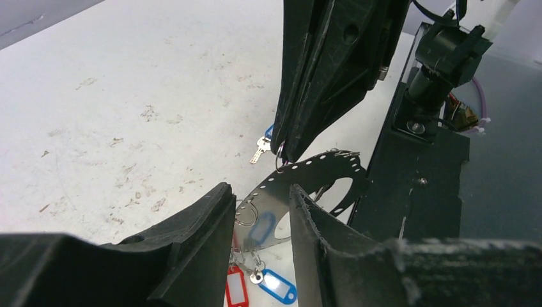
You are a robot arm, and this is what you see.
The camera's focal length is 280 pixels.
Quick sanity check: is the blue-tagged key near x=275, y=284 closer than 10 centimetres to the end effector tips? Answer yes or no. no
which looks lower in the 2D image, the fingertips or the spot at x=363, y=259 the spot at x=363, y=259
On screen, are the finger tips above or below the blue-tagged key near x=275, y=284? above
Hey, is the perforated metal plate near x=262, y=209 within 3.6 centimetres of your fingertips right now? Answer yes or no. no
